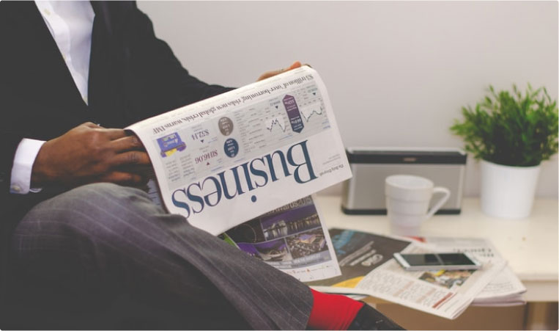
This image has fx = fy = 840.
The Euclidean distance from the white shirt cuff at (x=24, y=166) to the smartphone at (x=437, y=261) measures 0.67 metres.
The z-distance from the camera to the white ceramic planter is 1.57 metres.
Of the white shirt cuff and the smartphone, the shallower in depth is the white shirt cuff.
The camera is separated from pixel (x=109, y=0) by 1.35 metres.
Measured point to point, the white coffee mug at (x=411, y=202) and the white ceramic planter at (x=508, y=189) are 0.22 metres apart.
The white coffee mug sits 1.47 metres from the camera.
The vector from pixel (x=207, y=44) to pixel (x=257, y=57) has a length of 0.10 metres.
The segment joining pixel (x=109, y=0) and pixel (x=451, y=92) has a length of 0.70 metres.
